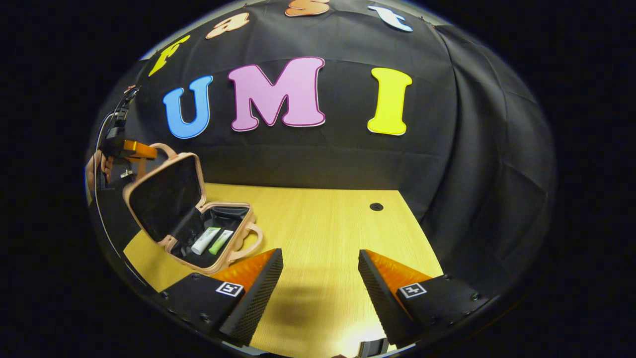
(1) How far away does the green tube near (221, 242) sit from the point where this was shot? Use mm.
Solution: 402 mm
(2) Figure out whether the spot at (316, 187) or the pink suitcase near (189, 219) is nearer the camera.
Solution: The pink suitcase near (189, 219)
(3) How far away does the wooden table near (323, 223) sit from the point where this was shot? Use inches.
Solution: 20.5 in
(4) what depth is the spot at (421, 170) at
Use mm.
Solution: 623 mm
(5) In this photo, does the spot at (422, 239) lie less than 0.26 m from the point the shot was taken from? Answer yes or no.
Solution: No
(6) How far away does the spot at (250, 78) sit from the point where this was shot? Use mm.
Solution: 417 mm
